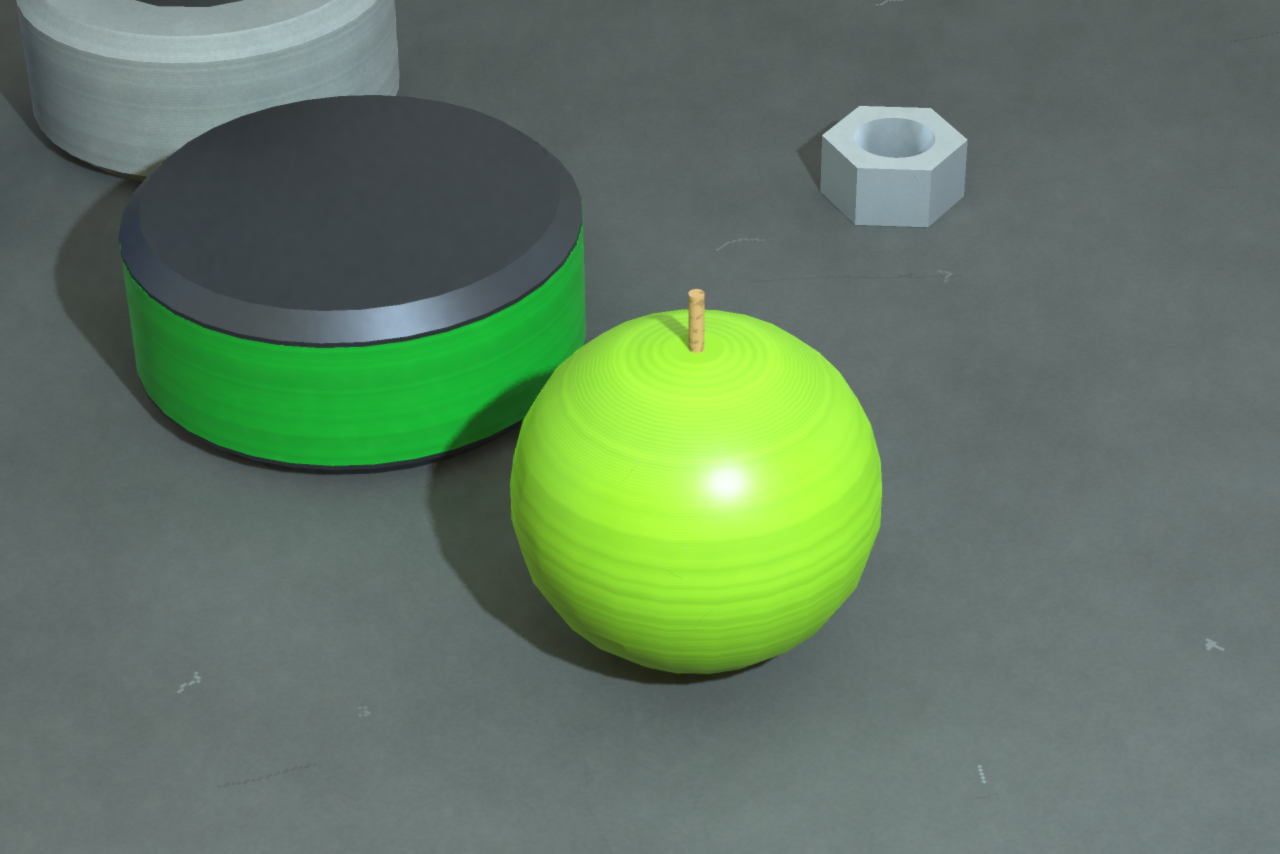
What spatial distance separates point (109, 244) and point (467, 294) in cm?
11.2

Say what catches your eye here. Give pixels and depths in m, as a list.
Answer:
- nut (893, 166): 0.566 m

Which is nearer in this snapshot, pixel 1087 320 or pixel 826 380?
pixel 826 380

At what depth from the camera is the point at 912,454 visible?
1.671 feet

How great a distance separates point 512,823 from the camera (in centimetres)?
43.2

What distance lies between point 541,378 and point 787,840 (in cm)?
11.7

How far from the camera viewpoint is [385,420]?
49.5 cm

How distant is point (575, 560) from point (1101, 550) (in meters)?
0.103

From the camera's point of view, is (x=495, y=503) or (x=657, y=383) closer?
(x=657, y=383)

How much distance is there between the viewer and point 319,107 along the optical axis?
54.4cm

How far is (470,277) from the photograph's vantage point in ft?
1.620

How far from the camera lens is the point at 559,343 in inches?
20.21

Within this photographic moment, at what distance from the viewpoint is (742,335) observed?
443 mm

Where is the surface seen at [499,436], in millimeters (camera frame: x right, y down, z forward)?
(-26, 2, 513)

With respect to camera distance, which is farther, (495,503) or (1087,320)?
(1087,320)

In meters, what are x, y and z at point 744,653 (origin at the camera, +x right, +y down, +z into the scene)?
(0.016, 0.035, 0.441)

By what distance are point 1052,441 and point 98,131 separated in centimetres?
21.0

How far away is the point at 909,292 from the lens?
553 mm
